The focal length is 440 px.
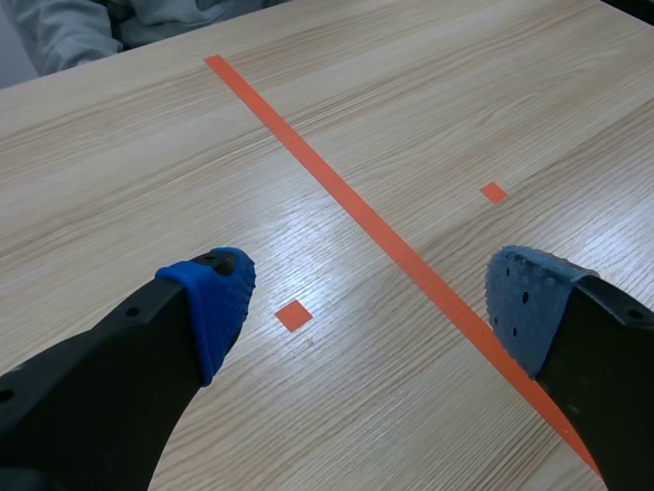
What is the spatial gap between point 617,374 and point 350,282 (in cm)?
25.9

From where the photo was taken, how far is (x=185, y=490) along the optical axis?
0.848 feet

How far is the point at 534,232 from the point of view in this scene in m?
0.367

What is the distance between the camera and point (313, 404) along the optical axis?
28.7cm

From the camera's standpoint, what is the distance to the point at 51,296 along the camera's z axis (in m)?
0.326

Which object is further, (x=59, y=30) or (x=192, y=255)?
(x=59, y=30)

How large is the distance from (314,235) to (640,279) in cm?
26.3

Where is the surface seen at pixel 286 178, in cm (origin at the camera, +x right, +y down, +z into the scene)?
(-3.6, -6.0, 39.4)

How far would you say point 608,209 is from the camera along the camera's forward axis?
382 millimetres

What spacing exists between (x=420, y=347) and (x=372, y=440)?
0.236 ft

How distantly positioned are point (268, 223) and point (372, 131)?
0.145 m

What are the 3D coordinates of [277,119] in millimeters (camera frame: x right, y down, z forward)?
(-48, -125, 436)

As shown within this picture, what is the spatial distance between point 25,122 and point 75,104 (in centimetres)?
4.8

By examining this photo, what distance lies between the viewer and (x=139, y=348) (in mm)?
82

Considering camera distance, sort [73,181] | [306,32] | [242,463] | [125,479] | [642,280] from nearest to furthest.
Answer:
[125,479] < [242,463] < [642,280] < [73,181] < [306,32]

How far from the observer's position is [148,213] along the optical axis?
37.0 cm

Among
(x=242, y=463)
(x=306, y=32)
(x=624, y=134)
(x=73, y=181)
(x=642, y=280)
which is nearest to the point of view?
(x=242, y=463)

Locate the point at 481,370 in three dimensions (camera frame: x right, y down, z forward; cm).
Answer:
(10.7, 8.7, 30.0)

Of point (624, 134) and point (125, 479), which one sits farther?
point (624, 134)

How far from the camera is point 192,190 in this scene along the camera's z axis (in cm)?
38.4

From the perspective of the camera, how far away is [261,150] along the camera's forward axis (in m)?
0.412

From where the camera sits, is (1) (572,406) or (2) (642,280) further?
(2) (642,280)

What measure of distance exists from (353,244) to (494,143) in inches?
7.26
